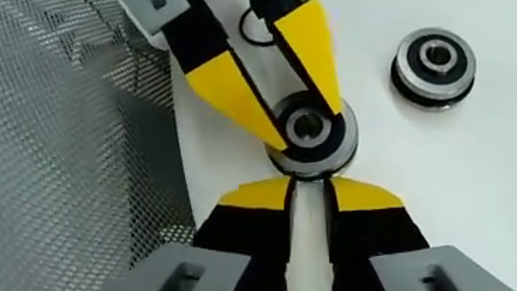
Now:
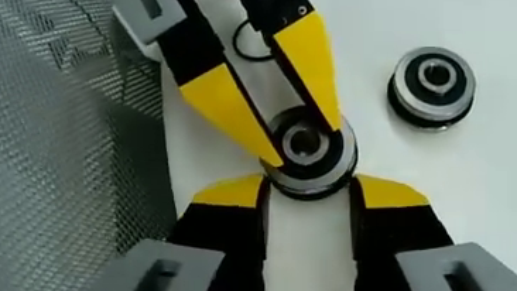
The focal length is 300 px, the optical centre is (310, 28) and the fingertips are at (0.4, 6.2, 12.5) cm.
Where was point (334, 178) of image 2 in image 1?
[336, 161]
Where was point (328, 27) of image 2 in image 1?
[327, 14]
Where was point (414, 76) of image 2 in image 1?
[416, 57]
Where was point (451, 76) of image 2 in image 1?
[452, 57]
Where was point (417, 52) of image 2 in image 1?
[418, 34]
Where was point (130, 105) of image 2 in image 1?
[142, 92]
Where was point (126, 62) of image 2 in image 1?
[135, 51]
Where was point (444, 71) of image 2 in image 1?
[445, 51]
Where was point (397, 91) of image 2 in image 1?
[400, 71]
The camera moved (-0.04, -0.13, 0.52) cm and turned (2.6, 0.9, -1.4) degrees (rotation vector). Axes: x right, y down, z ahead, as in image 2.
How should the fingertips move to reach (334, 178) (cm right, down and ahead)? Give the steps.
Same point in image 1: (336, 161)
Lens distortion: too large to triangulate
Depth ≈ 11.4 cm
Right of the camera ≈ 1.0 cm
Down from the camera ≈ 6.3 cm
From the fingertips = (right, down, depth) − fingertips = (1.0, 6.3, 11.4) − (0.4, 6.2, 12.5) = (0.6, 0.1, -1.1) cm
Is that point where the fingertips would close? yes
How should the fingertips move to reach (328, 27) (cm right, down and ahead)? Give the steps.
Same point in image 1: (327, 14)
Lens distortion: small
With the camera's turn undone = (327, 14) rotated by (-2.6, -0.9, 1.4) degrees = (322, 28)
Shift in x = 322 − 328 = -6 px, too small to triangulate
Depth ≈ 19.5 cm
Right of the camera = (x − centre x) × depth / focal length = (328 − 310) × 19.5 / 300 = 1.2 cm
Down from the camera = (y − centre y) × depth / focal length = (27 − 28) × 19.5 / 300 = -0.1 cm
From the fingertips = (right, down, depth) − fingertips = (1.2, -0.1, 19.5) − (0.4, 6.2, 12.5) = (0.8, -6.3, 7.0) cm
Is that point where the fingertips would close? no
